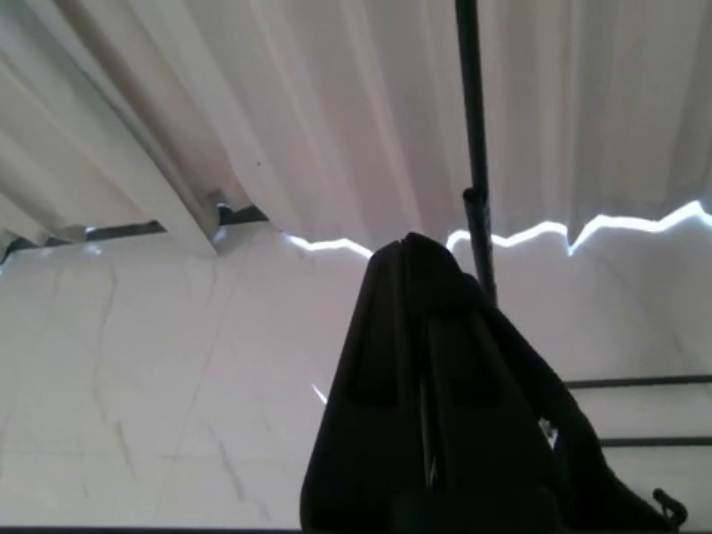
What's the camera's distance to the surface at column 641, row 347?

1.15 m

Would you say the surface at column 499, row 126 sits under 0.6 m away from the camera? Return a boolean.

false

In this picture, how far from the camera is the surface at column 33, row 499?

1.34 m

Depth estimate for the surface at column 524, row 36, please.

1.05 m

